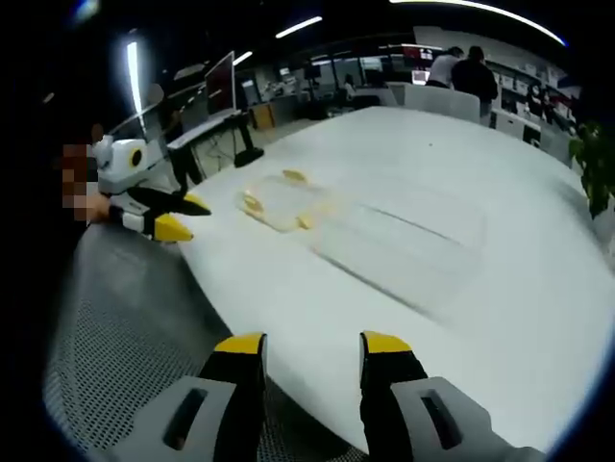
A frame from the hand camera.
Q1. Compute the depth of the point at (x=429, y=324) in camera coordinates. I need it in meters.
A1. 0.156

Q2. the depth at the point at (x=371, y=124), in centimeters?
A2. 66.1

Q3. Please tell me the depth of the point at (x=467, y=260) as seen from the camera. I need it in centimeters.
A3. 19.0

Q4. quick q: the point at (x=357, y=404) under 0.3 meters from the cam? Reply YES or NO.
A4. YES

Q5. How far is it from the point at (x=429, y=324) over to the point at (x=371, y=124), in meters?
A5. 0.725

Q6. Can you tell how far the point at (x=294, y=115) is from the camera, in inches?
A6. 174.0

